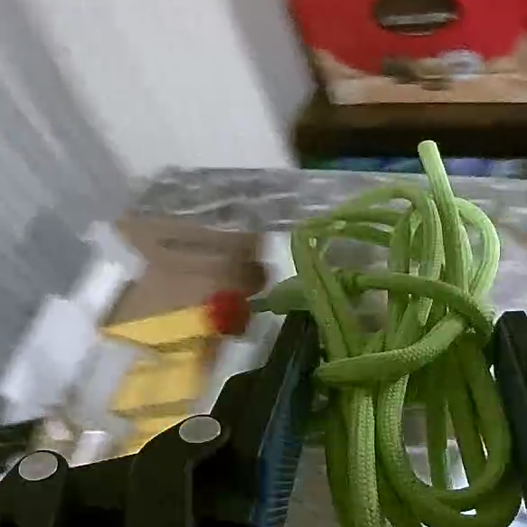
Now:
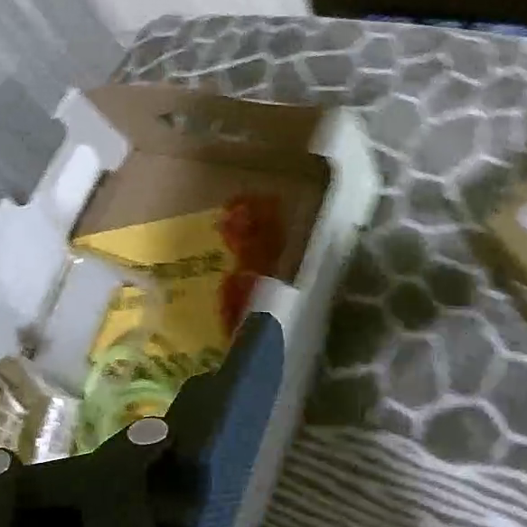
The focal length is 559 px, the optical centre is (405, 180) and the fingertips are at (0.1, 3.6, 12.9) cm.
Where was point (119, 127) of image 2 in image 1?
[137, 249]
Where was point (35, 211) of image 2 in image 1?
[73, 305]
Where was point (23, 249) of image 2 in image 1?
[64, 331]
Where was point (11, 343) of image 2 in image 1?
[55, 395]
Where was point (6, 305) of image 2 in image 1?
[52, 369]
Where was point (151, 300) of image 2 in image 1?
[160, 369]
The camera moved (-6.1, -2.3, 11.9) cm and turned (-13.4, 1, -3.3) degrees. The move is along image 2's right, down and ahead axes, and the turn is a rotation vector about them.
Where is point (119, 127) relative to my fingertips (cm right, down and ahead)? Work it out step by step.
Same point in image 1: (137, 249)
Lens distortion: too large to triangulate
Depth by eye ≈ 30.6 cm
Right of the camera ≈ -17.3 cm
Down from the camera ≈ -3.2 cm
From the fingertips = (right, down, depth) - fingertips = (-17.3, -3.2, 30.6) - (0.1, 3.6, 12.9) = (-17.4, -6.8, 17.7) cm
Would closing now pinch that exact spot? no
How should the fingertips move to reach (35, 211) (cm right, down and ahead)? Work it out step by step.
Same point in image 1: (73, 305)
Lens distortion: too large to triangulate
Depth by eye ≈ 26.1 cm
Right of the camera ≈ -20.6 cm
Down from the camera ≈ 1.7 cm
From the fingertips = (right, down, depth) - fingertips = (-20.6, 1.7, 26.1) - (0.1, 3.6, 12.9) = (-20.7, -1.9, 13.2) cm
Would closing now pinch that exact spot? no
